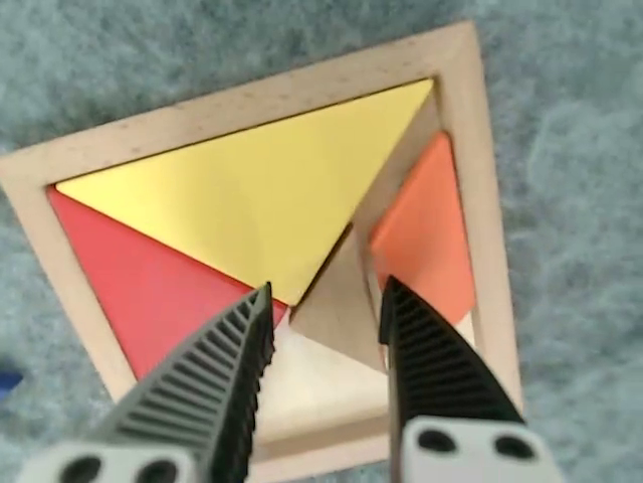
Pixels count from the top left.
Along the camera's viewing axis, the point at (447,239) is 12.0cm out.
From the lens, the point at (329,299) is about 12.4cm away.
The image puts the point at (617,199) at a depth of 13.0cm.
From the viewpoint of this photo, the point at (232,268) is 12.0cm away.
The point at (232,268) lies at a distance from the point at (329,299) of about 2.7cm.
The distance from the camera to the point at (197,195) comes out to 11.3cm.
